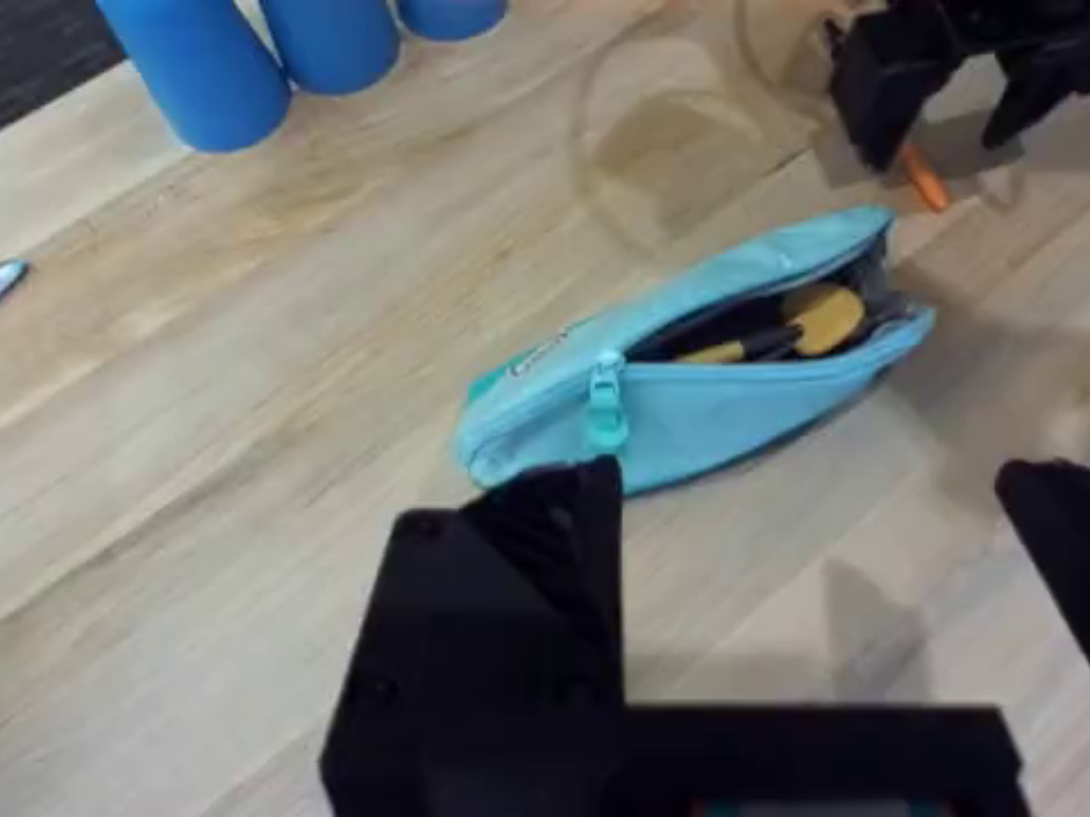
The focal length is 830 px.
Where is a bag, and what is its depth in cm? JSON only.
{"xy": [698, 373], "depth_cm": 36.5}
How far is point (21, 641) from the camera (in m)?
0.40
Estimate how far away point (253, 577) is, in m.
0.41
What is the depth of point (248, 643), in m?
0.40
